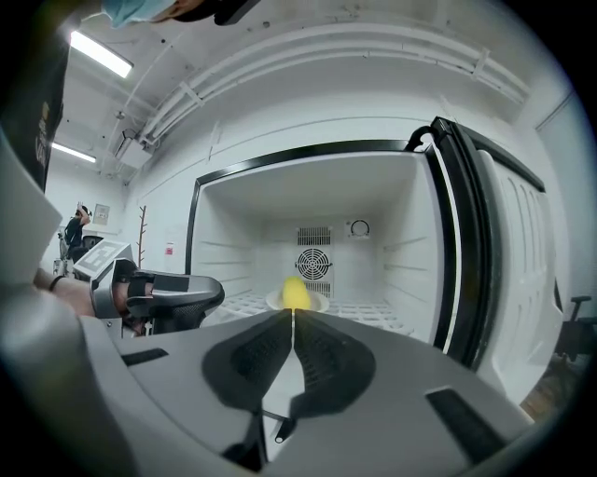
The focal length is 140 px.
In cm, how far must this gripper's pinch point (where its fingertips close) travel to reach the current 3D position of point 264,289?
31.3

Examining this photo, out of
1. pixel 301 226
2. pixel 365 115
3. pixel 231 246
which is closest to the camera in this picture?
pixel 231 246

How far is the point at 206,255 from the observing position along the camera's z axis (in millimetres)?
246

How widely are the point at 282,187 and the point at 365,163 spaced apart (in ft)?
0.458

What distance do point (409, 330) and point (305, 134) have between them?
1.228 m

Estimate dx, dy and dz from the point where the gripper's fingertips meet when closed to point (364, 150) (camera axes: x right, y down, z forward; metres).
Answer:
(0.095, -0.166, 0.044)

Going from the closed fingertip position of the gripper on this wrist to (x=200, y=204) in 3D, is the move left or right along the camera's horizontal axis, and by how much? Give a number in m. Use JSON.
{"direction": "left", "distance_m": 0.172}

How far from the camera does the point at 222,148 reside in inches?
46.69

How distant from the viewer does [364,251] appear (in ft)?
1.071

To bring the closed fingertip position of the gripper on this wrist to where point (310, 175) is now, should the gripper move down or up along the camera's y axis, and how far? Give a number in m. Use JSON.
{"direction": "up", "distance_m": 0.150}

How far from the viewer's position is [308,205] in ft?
1.026

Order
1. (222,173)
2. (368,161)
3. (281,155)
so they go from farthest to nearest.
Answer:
(222,173) > (281,155) > (368,161)

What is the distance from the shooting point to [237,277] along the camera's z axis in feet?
1.077

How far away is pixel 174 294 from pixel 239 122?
1727 millimetres

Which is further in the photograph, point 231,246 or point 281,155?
point 231,246

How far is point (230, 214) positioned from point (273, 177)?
0.524 feet

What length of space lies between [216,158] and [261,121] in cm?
56.8

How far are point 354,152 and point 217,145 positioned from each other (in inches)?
64.46

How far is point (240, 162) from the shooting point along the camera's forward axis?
0.680 feet

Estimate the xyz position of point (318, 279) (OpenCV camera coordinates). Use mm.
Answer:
(61, 102, 349)

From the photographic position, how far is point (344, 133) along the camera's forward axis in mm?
846

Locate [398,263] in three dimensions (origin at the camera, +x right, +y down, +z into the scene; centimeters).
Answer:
(18.6, 4.3, 21.7)

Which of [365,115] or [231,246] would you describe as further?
[365,115]

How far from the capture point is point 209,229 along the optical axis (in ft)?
0.834

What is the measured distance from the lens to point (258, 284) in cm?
40.0

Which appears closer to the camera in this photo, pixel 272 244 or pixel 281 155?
pixel 281 155

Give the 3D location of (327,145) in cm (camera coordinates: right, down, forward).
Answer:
(4.5, -12.6, 16.6)
